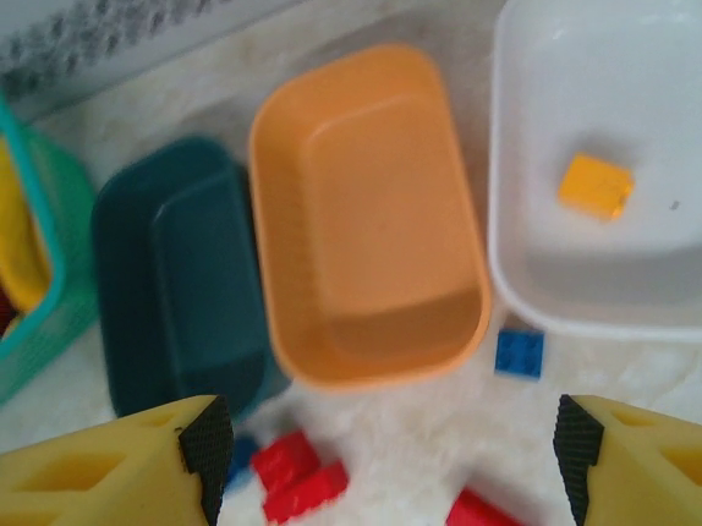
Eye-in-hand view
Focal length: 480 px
Teleop here — fingers closer to the blue lego near (x=520, y=348) or the white container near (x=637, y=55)?
The blue lego is the nearer one.
How far off are the gripper fingertips from the yellow brick near (x=596, y=188)? I need it in cm.
Close to 27.4 cm.
